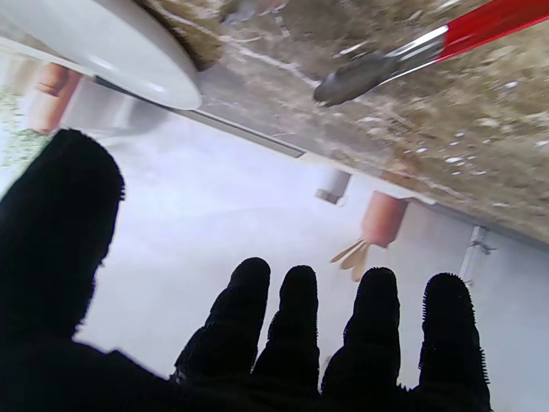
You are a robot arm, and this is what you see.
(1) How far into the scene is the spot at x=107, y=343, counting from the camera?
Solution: 60.7 cm.
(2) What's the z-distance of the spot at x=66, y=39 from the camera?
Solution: 39.7 cm.
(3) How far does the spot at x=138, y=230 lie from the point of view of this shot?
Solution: 65.1 cm.
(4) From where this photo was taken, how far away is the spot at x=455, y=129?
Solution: 29.0 cm.
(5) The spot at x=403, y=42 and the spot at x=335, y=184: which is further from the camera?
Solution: The spot at x=335, y=184.
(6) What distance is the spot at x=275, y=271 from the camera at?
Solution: 60.8 cm.
